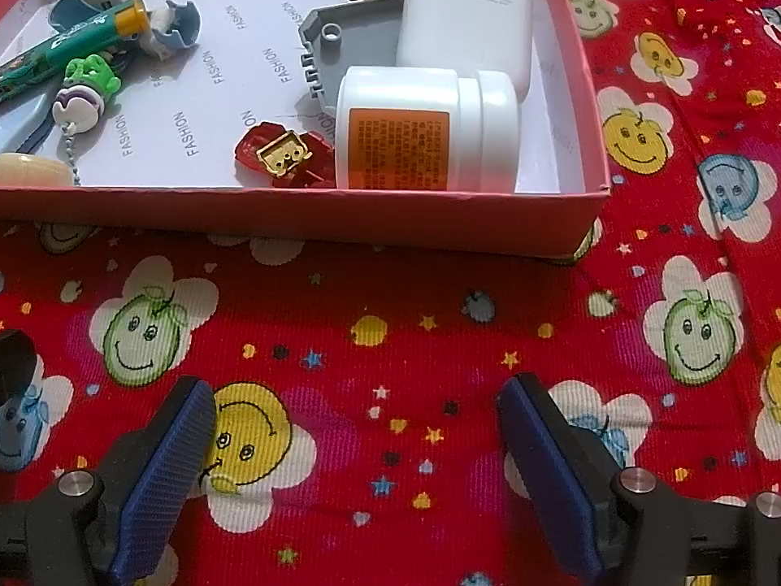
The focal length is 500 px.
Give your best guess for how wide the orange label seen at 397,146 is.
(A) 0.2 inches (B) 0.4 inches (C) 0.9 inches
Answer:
(C) 0.9 inches
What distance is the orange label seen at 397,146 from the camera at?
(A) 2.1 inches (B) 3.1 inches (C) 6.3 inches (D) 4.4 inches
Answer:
(D) 4.4 inches
